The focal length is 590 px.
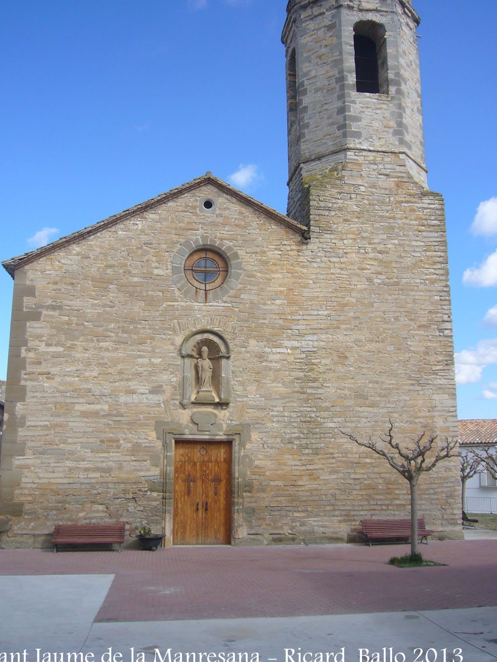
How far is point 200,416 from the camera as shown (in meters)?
12.5

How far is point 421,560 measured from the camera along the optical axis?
993 centimetres

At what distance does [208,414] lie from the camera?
1256 cm

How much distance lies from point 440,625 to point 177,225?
379 inches

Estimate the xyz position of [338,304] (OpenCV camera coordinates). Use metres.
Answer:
(2.04, -0.60, 13.44)

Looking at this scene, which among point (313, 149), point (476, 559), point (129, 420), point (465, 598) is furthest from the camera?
point (313, 149)

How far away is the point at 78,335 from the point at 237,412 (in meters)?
3.70

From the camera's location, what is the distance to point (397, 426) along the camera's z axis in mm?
13086

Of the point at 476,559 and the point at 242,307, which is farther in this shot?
the point at 242,307

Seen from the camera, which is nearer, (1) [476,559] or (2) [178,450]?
(1) [476,559]

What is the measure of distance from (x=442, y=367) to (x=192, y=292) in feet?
19.4

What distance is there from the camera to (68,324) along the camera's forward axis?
493 inches

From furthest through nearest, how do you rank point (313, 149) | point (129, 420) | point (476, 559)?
1. point (313, 149)
2. point (129, 420)
3. point (476, 559)

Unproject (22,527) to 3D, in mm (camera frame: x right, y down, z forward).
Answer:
(-4390, 3831, 11746)

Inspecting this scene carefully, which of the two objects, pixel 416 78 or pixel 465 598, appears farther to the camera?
pixel 416 78

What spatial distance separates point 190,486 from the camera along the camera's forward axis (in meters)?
12.5

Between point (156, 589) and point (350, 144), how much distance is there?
10915mm

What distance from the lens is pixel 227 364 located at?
12782mm

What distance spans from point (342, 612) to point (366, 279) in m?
8.24

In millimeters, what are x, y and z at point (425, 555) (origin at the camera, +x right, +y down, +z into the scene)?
(3229, 4085, 10948)

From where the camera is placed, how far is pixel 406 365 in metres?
13.4

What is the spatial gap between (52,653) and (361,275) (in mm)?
10172

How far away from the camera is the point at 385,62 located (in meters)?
15.1
